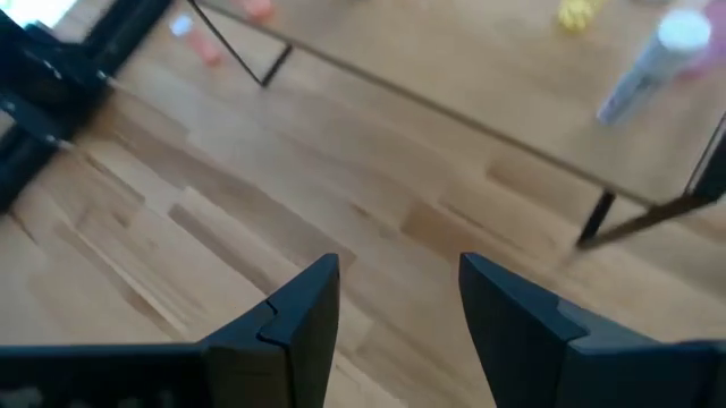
What is the distance between the camera and pixel (611, 35)? A rough figure will do.
Pixel (611, 35) is at a depth of 23 cm.
Please tell me the depth of pixel (151, 112) as seen from the camera. A rough figure will do.
Pixel (151, 112) is at a depth of 49 cm.
Is pixel (366, 164) farther from the camera than pixel (134, 42)?
nope
Where along the depth axis is pixel (447, 198), counting from the camera? A rough figure will do.
Pixel (447, 198) is at a depth of 37 cm.
Pixel (690, 262) — depth? A rough figure will do.
From the look of it, pixel (690, 262) is 31 cm from the camera.
distance camera pixel (378, 44)
A rough figure will do.
Along the camera's viewing axis, pixel (378, 44) is 26 cm out.
